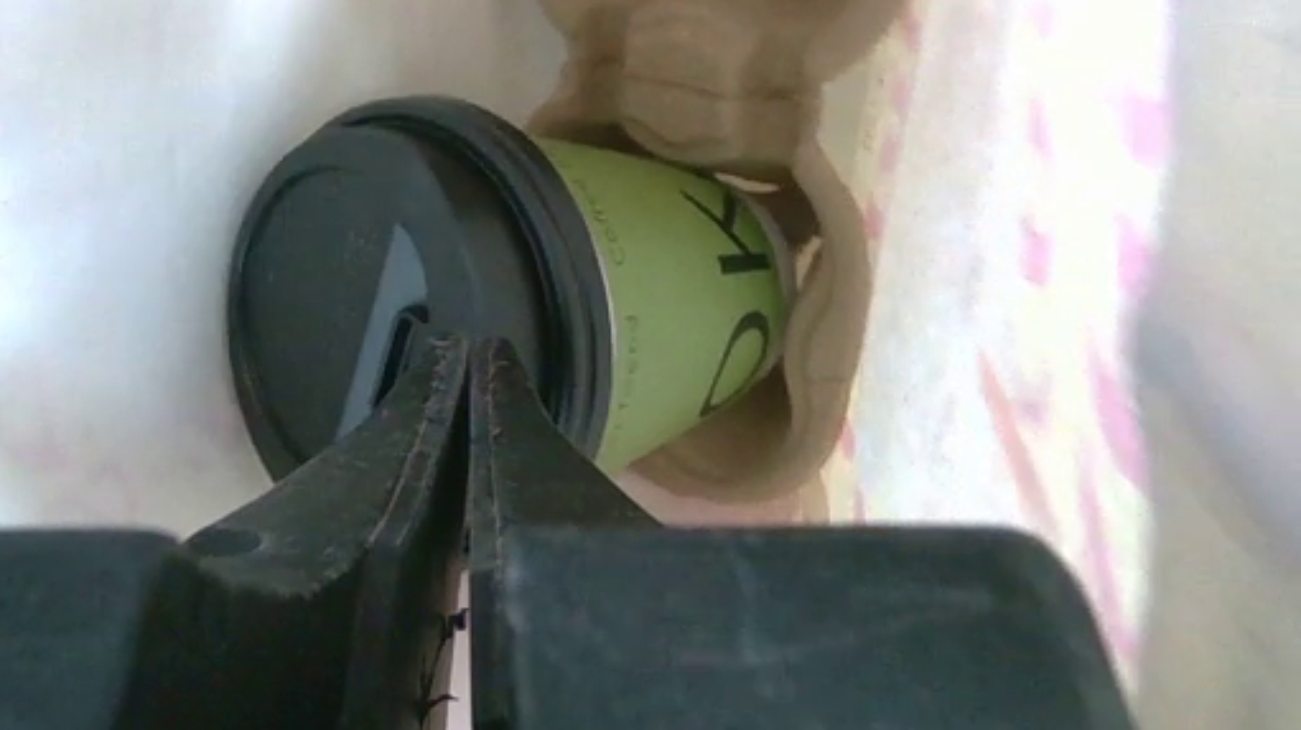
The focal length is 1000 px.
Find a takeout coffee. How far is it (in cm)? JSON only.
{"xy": [421, 217], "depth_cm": 20.4}
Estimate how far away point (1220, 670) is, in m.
0.264
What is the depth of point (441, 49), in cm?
28.7
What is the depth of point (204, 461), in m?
0.292
